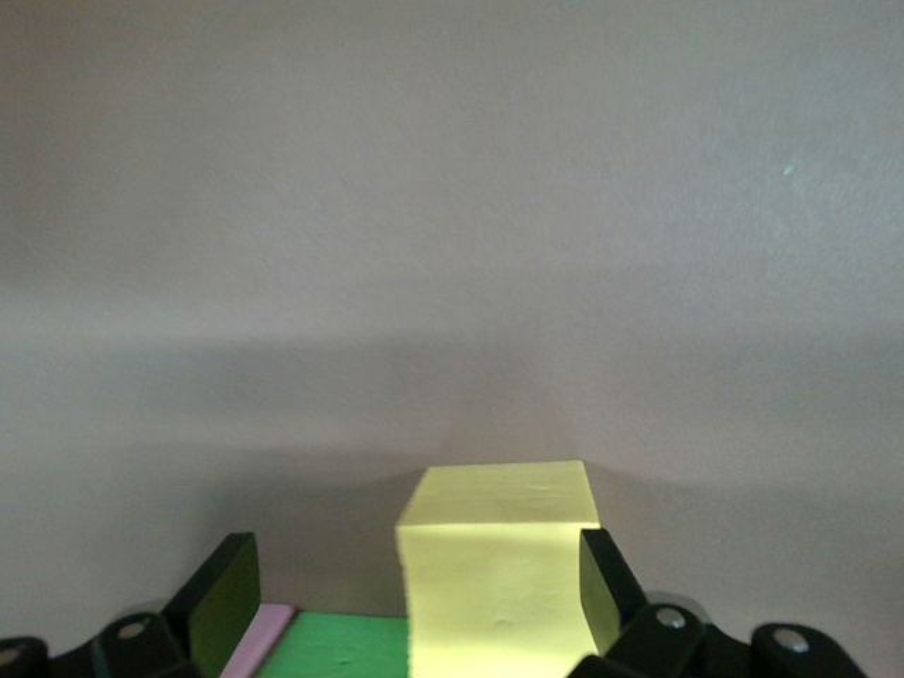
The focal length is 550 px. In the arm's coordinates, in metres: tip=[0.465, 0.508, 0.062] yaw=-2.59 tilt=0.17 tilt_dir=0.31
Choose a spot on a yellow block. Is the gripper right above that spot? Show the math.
Yellow block: at (488, 536)
Spot straight below the gripper: (419, 540)
Gap right in the picture: about 0.021 m
Gap up in the picture: about 0.004 m
Picture right, in the arm's axes = (cos(yaw), sin(yaw)) = (cos(-2.59), sin(-2.59)) = (-0.852, -0.524)
Picture up, in the arm's axes = (-sin(yaw), cos(yaw)) = (0.524, -0.852)
Move = gap right * picture right + gap up * picture up = 0.021 * (-0.852, -0.524) + 0.004 * (0.524, -0.852) = (-0.016, -0.014) m
Target = tip + move = (0.465, 0.508) + (-0.016, -0.014) = (0.449, 0.494) m
Length of the move = sqrt((-0.016)^2 + (-0.014)^2) = 0.021 m
Lined up (within 0.02 m)? 0.021 >= 0.02, so no
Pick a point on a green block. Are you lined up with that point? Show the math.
Green block: at (325, 646)
Spot straight below the gripper: (419, 540)
Gap right in the picture: about -0.049 m
Gap up in the picture: about -0.066 m
Picture right, in the arm's axes = (cos(yaw), sin(yaw)) = (cos(-2.59), sin(-2.59)) = (-0.852, -0.524)
Picture up, in the arm's axes = (-sin(yaw), cos(yaw)) = (0.524, -0.852)
Move = gap right * picture right + gap up * picture up = -0.049 * (-0.852, -0.524) + (-0.066) * (0.524, -0.852) = (0.007, 0.082) m
Target = tip + move = (0.465, 0.508) + (0.007, 0.082) = (0.472, 0.590) m
Length of the move = sqrt(0.007^2 + 0.082^2) = 0.082 m
Lined up (within 0.02 m)? 0.082 >= 0.02, so no
